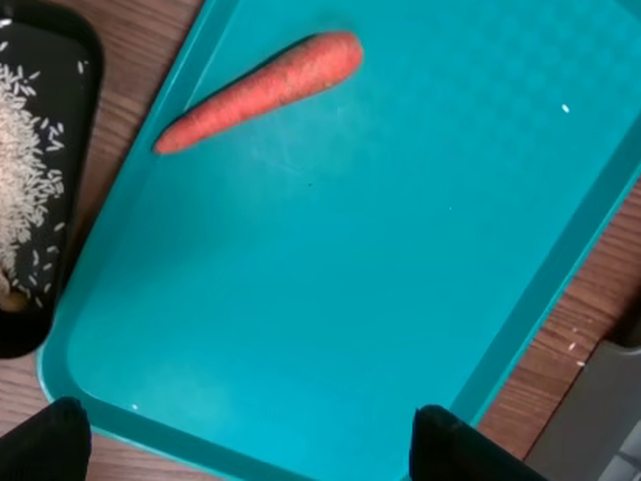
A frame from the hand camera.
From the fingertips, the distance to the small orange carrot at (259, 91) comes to 21.8 centimetres.
